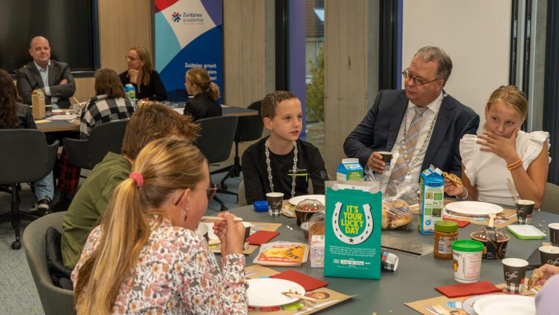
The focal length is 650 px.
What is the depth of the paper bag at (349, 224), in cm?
200.6
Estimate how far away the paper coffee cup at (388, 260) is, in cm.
208.6
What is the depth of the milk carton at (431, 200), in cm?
246.7
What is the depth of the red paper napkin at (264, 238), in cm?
244.9
